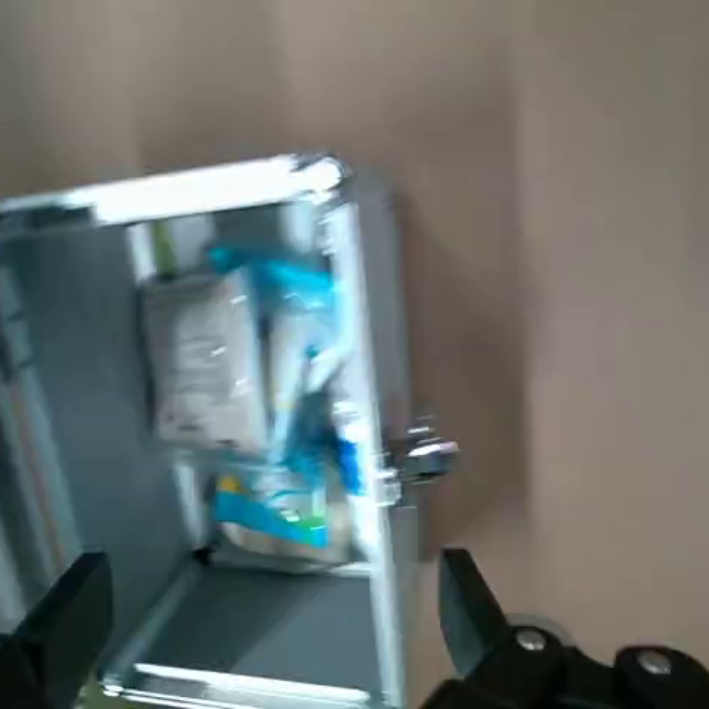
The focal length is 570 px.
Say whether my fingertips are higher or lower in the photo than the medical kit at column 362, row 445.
lower
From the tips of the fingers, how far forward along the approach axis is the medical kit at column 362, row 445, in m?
0.068
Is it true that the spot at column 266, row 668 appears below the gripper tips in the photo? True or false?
true
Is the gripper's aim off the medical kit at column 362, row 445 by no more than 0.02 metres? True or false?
false
